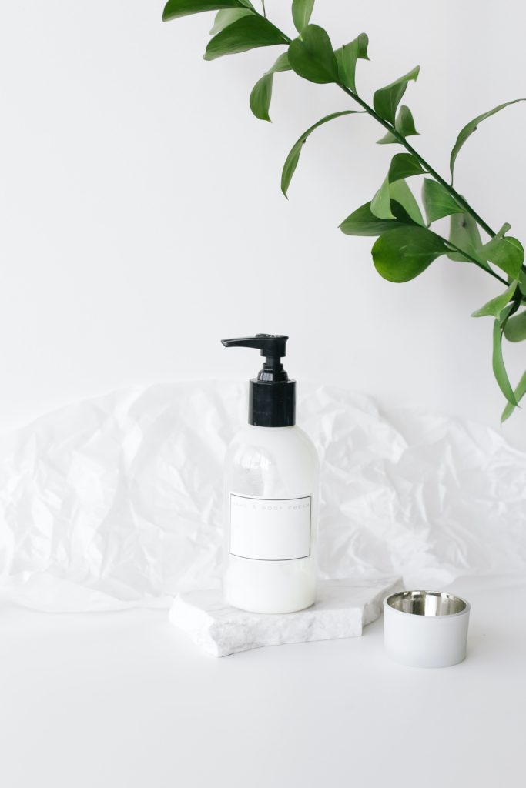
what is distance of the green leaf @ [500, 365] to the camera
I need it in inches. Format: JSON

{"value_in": 33}

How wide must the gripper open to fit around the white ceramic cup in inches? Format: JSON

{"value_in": 2}

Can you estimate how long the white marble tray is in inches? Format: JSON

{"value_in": 6}

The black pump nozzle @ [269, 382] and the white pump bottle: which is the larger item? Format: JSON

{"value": "white pump bottle"}

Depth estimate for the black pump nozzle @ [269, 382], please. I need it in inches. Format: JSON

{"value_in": 35}

